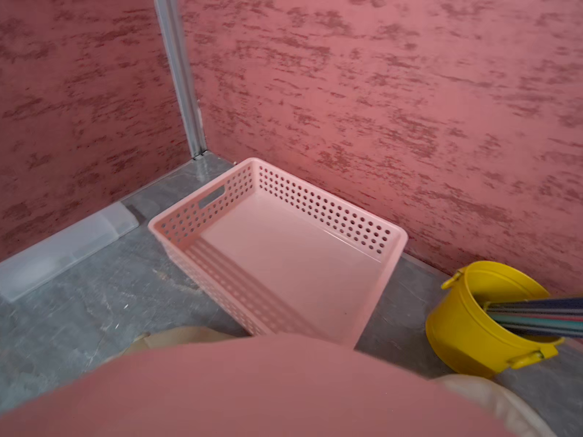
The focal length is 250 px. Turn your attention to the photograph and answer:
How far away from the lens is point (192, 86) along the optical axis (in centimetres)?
61.8

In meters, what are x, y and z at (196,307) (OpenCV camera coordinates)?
(-0.150, 0.130, 0.379)

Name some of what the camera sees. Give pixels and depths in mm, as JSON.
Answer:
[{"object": "pink perforated basket", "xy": [310, 204], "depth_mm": 486}]

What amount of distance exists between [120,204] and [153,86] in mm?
281

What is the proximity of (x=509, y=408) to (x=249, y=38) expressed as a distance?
585 mm

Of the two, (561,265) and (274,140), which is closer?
(561,265)

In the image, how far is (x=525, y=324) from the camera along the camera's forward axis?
276 millimetres

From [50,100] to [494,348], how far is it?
0.761 metres

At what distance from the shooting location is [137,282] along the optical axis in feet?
1.318

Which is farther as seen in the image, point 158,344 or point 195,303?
point 195,303

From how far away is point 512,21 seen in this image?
0.264 m

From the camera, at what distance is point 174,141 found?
669mm

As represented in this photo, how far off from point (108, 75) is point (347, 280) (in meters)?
0.605

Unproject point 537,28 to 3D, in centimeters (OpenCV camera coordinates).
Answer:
(24.8, -17.8, 25.8)

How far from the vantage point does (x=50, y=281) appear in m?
0.392

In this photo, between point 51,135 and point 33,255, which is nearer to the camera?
point 33,255

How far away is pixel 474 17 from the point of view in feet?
0.911

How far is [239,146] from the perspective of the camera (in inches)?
25.11
